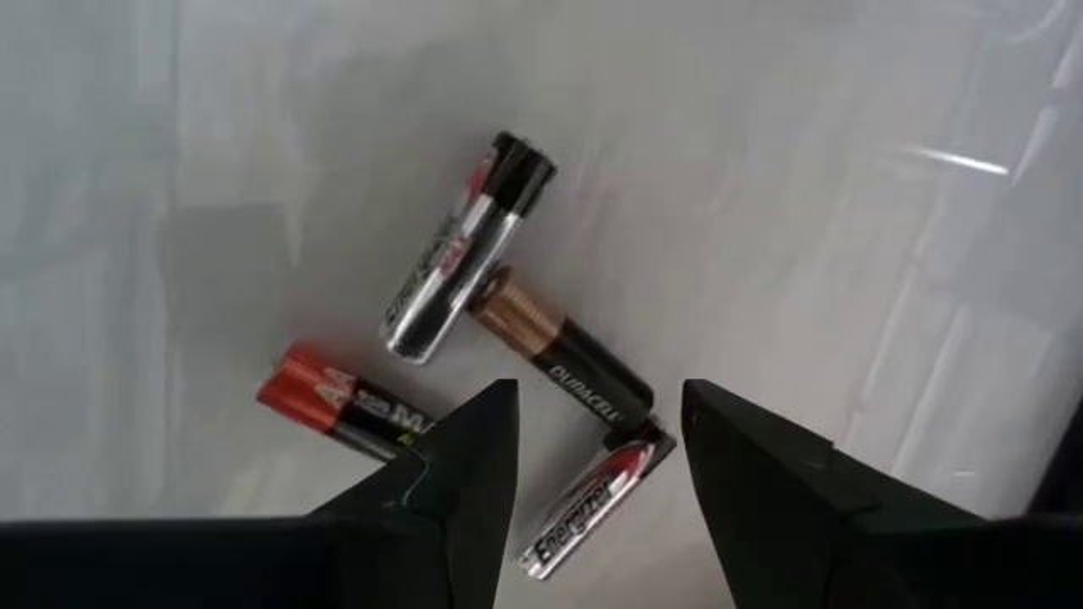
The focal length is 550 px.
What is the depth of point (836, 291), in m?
0.152
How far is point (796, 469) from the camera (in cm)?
6.8
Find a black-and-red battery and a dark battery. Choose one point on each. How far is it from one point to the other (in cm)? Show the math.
Black-and-red battery: at (340, 405), depth ≈ 11.1 cm
Dark battery: at (513, 312), depth ≈ 11.6 cm
Difference across the image ≈ 4.0 cm
Depth difference = 11.6 − 11.1 = 0.5 cm
Distance = √(difference across the image² + depth difference²) = √(4.0² + 0.5²) = 4.0 cm
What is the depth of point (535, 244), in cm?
12.5
